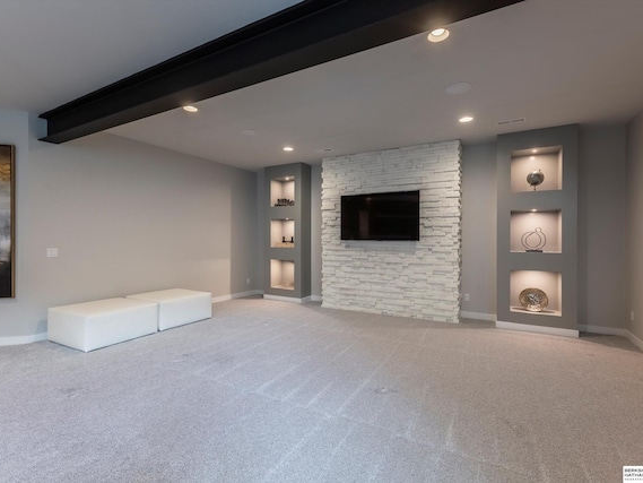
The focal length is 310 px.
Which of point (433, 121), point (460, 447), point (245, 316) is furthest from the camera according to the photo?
point (245, 316)

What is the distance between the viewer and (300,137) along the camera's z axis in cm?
469

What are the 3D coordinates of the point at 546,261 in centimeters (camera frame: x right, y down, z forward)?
(312, 28, 427)

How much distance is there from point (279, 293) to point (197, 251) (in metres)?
1.84

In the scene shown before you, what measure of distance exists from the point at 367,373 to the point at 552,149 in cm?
407

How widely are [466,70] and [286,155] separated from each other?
3.59m

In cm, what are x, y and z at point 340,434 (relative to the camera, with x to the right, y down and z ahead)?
(13, 130, 208)

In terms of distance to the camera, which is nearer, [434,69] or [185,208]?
[434,69]

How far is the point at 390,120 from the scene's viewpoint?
13.0ft

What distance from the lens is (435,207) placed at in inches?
197

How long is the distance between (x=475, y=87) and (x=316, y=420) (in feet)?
10.9

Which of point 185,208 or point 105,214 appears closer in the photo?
point 105,214

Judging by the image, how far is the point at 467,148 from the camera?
16.7 ft

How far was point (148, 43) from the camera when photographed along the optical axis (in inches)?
96.1

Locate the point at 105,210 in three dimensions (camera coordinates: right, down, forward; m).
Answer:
(-3.20, -0.45, 4.66)

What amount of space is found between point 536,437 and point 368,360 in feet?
5.22

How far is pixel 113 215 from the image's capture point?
4.75 metres

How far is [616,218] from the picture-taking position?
416 centimetres

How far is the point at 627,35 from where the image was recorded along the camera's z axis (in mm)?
2244

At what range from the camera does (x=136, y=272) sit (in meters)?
5.04

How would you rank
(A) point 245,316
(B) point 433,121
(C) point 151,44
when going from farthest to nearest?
(A) point 245,316
(B) point 433,121
(C) point 151,44

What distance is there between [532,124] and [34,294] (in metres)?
6.80

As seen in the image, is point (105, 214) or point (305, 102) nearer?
point (305, 102)
